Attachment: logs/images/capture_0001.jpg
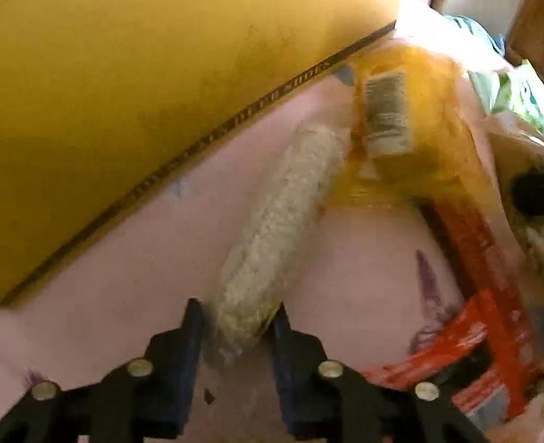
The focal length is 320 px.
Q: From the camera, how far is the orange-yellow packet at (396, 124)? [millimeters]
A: Maybe 133 millimetres.
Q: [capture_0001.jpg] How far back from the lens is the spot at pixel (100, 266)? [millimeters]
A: Roughly 141 millimetres.
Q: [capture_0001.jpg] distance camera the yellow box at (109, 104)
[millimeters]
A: 102 millimetres or so.
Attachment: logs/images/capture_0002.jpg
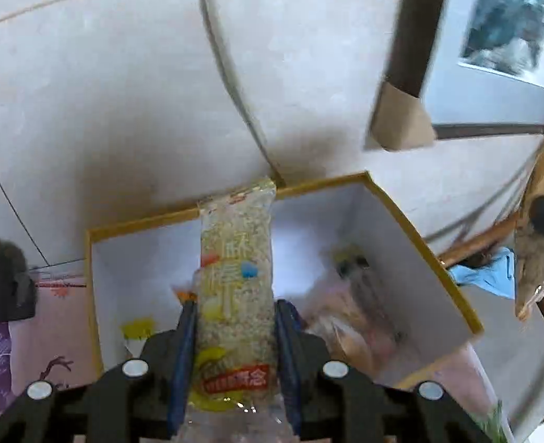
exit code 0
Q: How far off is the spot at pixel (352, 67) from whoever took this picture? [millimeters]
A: Looks like 333 millimetres.
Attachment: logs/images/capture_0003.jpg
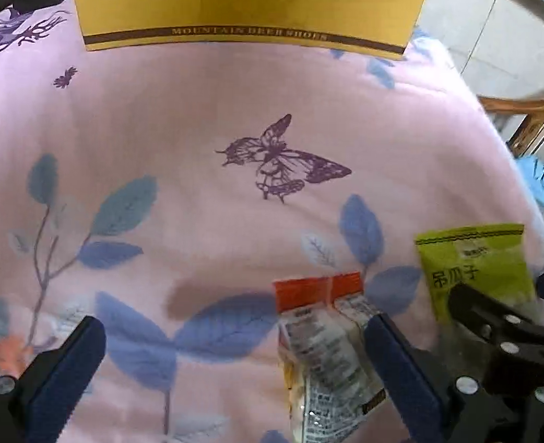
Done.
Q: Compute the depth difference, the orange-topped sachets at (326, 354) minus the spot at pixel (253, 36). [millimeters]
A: Depth difference is -157 millimetres.
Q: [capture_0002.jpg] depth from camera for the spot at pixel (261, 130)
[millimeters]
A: The depth is 356 millimetres.
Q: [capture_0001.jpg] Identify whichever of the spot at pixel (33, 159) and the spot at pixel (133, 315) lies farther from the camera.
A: The spot at pixel (133, 315) lies farther out.
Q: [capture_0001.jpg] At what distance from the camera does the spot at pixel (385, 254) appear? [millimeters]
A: Roughly 145 millimetres.
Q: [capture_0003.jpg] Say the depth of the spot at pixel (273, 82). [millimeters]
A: 235 millimetres from the camera.
